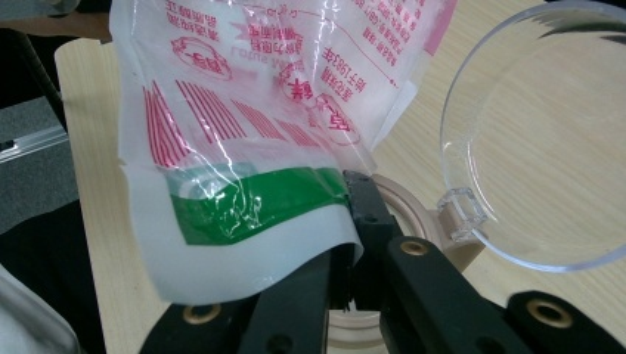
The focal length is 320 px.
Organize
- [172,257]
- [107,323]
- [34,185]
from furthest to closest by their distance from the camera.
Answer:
[34,185]
[107,323]
[172,257]

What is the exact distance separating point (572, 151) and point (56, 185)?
1.352 metres

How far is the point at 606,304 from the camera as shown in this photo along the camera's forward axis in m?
0.207

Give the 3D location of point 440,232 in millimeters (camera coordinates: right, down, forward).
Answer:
(59, 25, 145)

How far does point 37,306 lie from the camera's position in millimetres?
287

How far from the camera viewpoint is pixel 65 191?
106.2cm

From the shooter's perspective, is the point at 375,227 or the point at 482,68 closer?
the point at 375,227

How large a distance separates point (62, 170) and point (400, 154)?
4.121 ft

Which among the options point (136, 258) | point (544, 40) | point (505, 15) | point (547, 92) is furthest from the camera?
point (505, 15)

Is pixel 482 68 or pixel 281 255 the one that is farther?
pixel 482 68

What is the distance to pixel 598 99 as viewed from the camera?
1.040 ft

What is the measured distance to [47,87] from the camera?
0.293 m

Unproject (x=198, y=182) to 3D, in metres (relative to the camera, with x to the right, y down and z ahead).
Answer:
(-0.026, 0.001, 0.074)

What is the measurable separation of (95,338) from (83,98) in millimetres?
244

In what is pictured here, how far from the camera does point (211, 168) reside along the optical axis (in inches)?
2.99

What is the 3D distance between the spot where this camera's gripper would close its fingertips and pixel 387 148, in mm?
188

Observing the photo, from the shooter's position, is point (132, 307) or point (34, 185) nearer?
point (132, 307)

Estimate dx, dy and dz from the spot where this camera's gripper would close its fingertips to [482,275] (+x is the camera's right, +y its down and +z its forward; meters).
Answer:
(0.109, 0.059, 0.108)

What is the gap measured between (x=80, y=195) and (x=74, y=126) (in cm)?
9.2

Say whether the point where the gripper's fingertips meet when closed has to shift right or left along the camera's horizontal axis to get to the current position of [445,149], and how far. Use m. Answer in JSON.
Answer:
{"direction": "right", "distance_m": 0.049}

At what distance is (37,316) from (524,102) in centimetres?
49.8

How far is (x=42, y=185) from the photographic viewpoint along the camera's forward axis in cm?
107.7

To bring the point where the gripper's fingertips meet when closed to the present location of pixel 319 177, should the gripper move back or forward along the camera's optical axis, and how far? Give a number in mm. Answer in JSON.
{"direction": "back", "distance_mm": 25}

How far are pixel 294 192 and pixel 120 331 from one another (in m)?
0.201

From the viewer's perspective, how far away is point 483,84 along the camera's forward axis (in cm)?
12.6

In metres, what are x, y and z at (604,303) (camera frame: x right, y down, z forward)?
(0.191, 0.082, 0.208)

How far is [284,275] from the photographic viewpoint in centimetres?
6.7
